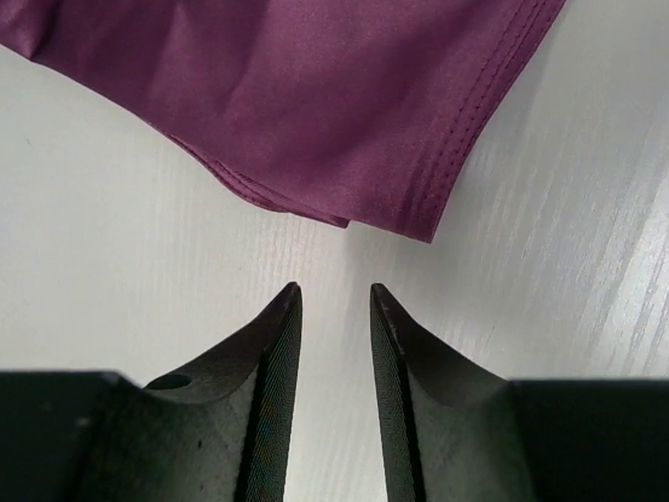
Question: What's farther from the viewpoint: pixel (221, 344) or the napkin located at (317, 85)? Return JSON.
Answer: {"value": "napkin located at (317, 85)"}

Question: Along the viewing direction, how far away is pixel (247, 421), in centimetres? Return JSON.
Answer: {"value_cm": 6.7}

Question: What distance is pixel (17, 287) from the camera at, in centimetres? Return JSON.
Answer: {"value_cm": 26.7}

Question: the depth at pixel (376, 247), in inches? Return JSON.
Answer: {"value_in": 7.2}

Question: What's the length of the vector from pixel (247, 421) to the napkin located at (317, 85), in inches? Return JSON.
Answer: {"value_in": 5.4}

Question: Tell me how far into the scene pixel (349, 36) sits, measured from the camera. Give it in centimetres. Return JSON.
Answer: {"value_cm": 16.6}

